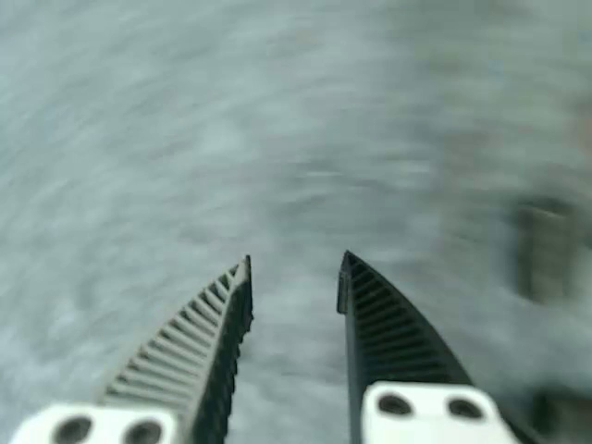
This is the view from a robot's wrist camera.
Q: How far does the table near (184,111) lie from the point of view of this shot? A rough figure will do.
A: Around 0.14 m
Q: Please tell me the depth of the point at (366,256) as seen from the camera. A rough figure will do.
A: Around 0.15 m
Q: depth from camera for the point at (80,217)
A rough figure will do.
A: Around 0.15 m
